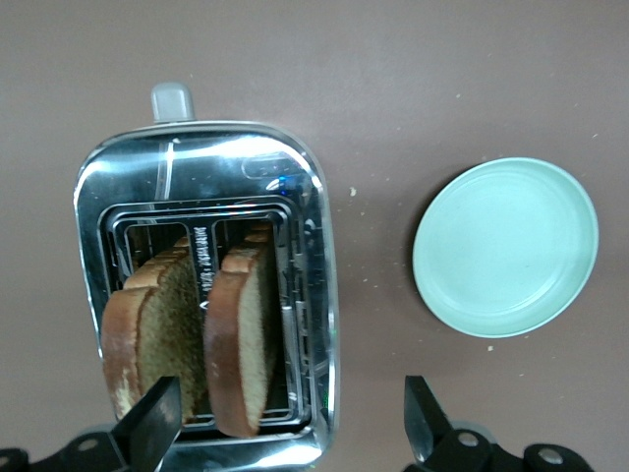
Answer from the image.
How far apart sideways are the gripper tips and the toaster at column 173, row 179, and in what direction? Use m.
Left by 0.071 metres.
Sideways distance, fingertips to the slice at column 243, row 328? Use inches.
Left by 1.2 inches.
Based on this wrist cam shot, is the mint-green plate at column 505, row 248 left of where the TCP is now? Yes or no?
No.
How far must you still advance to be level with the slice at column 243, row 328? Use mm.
43 millimetres.
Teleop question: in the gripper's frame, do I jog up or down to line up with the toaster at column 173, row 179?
Up.
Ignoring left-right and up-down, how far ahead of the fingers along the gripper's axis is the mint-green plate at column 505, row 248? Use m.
0.259 metres.
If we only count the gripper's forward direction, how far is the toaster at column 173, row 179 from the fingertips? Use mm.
57 millimetres.
